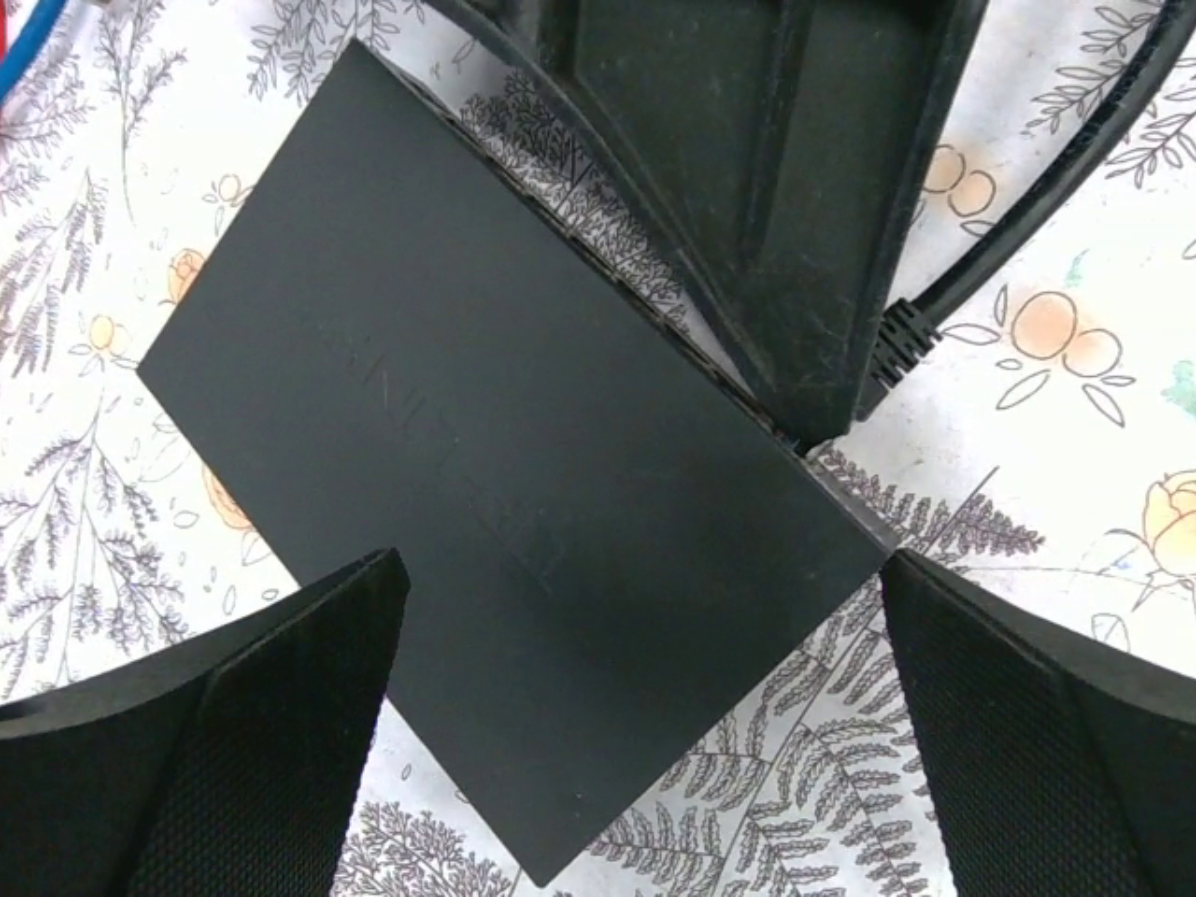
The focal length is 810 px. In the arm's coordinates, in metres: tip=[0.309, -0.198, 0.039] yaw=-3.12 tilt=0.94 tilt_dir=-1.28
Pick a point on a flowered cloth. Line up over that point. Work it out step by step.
Flowered cloth: at (1170, 374)
Going straight down, the gripper lands at: (652, 556)
Gap right in the image ≈ 0.092 m
Gap up in the image ≈ 0.033 m
Image right, in the arm's axes = (cos(yaw), sin(yaw)) = (cos(-3.12), sin(-3.12)) = (-1.000, -0.022)
Image up, in the arm's axes = (-sin(yaw), cos(yaw)) = (0.022, -1.000)
Move = gap right × image right + gap up × image up = 0.092 × (-1.000, -0.022) + 0.033 × (0.022, -1.000) = (-0.091, -0.035) m
Goal = tip + move = (0.309, -0.198) + (-0.091, -0.035) = (0.218, -0.233) m
Distance to move = √((-0.091)² + (-0.035)²) = 0.097 m
Lined up before moving (within 0.02 m)? 0.097 ≥ 0.02, so no
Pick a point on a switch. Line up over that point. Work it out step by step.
Switch: at (498, 542)
Going straight down, the gripper lands at: (652, 556)
Gap right in the image ≈ -0.033 m
Gap up in the image ≈ 0.002 m
Image right, in the arm's axes = (cos(yaw), sin(yaw)) = (cos(-3.12), sin(-3.12)) = (-1.000, -0.022)
Image up, in the arm's axes = (-sin(yaw), cos(yaw)) = (0.022, -1.000)
Move = gap right × image right + gap up × image up = -0.033 × (-1.000, -0.022) + 0.002 × (0.022, -1.000) = (0.033, -0.001) m
Goal = tip + move = (0.309, -0.198) + (0.033, -0.001) = (0.342, -0.199) m
Distance to move = √(0.033² + (-0.001)²) = 0.033 m
Lined up before moving (within 0.02 m)? 0.033 ≥ 0.02, so no
